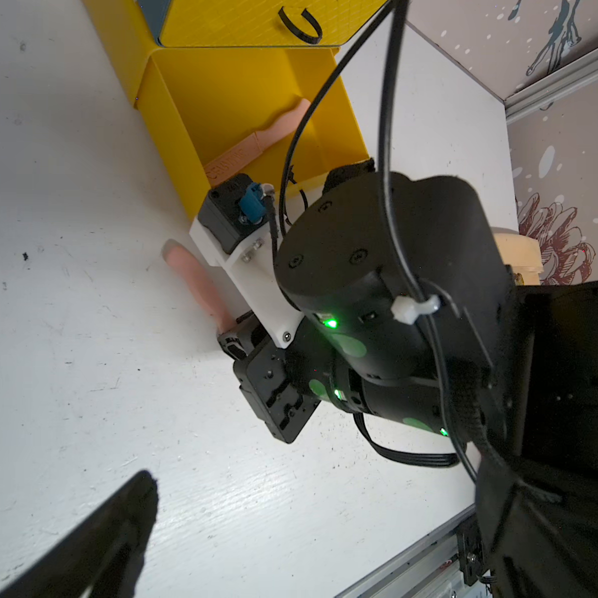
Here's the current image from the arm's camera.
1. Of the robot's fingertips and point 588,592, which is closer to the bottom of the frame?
Point 588,592 is closer to the bottom edge than the robot's fingertips.
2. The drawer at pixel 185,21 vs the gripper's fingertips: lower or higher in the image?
In the image, the drawer at pixel 185,21 appears higher than the gripper's fingertips.
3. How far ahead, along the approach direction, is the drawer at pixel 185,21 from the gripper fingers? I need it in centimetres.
I'd say 18.5 cm.
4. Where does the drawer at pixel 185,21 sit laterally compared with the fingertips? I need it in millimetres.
It's 79 mm left.
